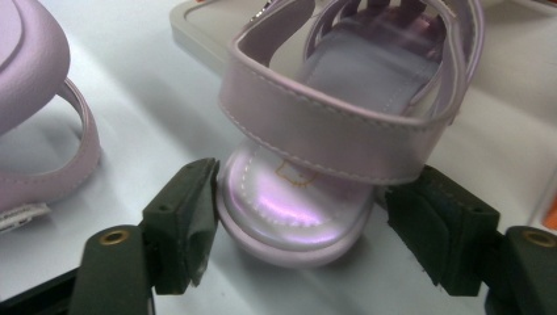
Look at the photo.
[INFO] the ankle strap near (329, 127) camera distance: 65 millimeters
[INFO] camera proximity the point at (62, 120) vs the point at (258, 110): the point at (258, 110)
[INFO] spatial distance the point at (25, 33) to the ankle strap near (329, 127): 87 millimeters
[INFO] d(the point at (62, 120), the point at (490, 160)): 215 millimeters
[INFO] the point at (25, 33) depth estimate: 78 millimeters
